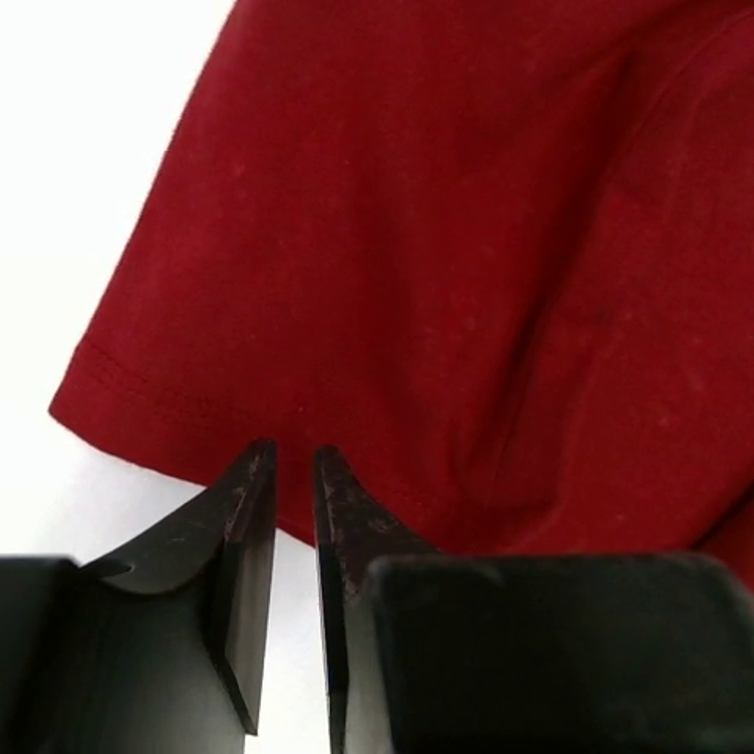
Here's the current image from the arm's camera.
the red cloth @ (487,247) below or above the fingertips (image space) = above
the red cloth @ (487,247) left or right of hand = right
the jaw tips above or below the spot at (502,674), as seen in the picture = above
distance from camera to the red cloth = 153 mm
